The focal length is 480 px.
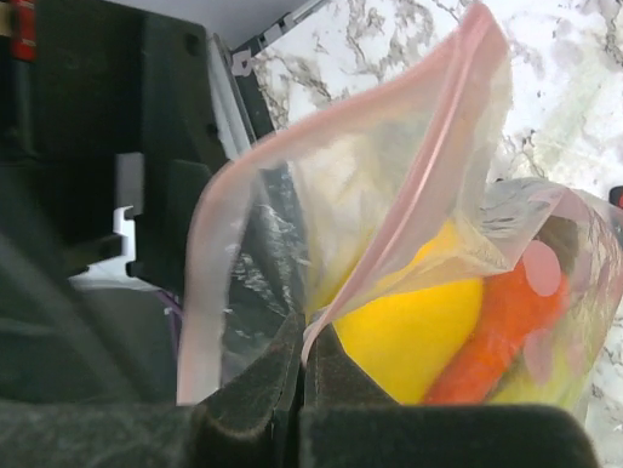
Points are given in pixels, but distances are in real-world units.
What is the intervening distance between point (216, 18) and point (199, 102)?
0.463 meters

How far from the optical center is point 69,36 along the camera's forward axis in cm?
14.9

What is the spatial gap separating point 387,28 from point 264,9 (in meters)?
0.176

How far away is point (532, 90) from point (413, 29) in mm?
136

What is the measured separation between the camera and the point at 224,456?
1.73 inches

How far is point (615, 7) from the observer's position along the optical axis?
0.387m

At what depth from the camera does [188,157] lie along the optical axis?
172 mm

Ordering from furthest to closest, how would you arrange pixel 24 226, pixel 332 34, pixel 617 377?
pixel 332 34 > pixel 617 377 > pixel 24 226

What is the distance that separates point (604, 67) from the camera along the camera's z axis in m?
0.381

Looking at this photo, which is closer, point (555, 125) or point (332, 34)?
point (555, 125)

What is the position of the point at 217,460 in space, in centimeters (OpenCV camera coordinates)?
(-0.9, 2.1, 4.3)

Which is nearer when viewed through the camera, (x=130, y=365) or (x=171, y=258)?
(x=130, y=365)

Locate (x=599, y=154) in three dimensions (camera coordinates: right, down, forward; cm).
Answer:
(22.8, -6.3, 36.9)

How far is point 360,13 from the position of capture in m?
0.507

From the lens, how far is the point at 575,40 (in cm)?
39.6

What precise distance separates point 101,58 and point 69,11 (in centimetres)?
1.6

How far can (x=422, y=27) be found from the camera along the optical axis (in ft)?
1.539

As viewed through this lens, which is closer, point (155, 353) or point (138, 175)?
point (138, 175)

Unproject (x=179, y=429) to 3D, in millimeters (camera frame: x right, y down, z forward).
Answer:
(-9, 14, 34)

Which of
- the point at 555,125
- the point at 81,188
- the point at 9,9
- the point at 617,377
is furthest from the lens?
the point at 555,125

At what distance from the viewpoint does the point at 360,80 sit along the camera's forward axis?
49.1cm

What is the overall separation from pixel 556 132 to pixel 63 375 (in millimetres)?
398

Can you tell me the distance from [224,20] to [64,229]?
1.625 feet
